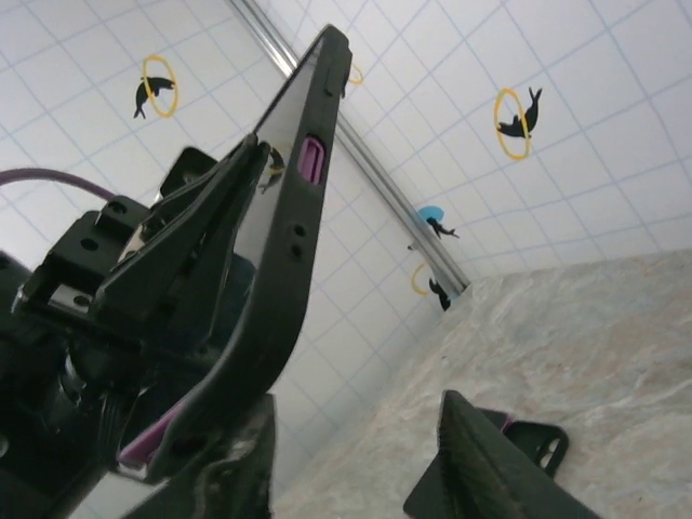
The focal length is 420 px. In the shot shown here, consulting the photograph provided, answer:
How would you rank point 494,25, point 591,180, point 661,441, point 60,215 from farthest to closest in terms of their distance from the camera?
point 60,215, point 591,180, point 494,25, point 661,441

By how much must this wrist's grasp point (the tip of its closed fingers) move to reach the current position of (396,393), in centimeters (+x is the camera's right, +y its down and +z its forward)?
(7.4, 18.5, 60.3)

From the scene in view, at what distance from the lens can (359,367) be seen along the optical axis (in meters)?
0.83

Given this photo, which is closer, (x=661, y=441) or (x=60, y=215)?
(x=661, y=441)

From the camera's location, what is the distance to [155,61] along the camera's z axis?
747mm

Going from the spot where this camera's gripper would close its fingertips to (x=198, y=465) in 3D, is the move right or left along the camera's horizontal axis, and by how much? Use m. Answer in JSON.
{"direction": "left", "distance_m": 0.025}

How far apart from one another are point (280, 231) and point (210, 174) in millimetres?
104

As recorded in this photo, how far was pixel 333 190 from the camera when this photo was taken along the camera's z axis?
2.806 feet

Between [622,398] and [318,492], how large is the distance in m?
0.42

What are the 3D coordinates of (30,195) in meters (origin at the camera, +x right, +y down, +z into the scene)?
(-0.496, -0.101, 0.650)

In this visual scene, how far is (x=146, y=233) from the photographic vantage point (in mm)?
184

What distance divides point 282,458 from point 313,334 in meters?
0.22

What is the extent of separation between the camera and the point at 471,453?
0.231 feet

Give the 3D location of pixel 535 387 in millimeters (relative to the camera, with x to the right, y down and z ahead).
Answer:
(216, 148, 489)

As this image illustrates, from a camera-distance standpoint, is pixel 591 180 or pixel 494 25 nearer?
pixel 494 25

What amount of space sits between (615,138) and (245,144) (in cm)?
51.2

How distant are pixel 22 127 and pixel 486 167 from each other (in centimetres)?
73.6

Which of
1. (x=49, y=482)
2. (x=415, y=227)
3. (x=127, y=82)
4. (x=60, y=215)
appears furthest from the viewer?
(x=415, y=227)

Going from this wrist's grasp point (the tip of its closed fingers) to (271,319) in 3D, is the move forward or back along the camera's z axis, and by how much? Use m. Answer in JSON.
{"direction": "back", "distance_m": 0.023}

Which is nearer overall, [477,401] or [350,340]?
[477,401]

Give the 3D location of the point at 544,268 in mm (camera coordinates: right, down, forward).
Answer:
(330, 15, 715)

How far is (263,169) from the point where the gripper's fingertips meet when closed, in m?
0.09

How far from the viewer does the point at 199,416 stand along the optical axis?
0.07 meters

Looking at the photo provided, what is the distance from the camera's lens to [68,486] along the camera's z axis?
0.22 m

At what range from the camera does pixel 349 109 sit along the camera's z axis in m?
0.82

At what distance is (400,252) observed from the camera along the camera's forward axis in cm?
89.9

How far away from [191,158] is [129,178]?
21.52 inches
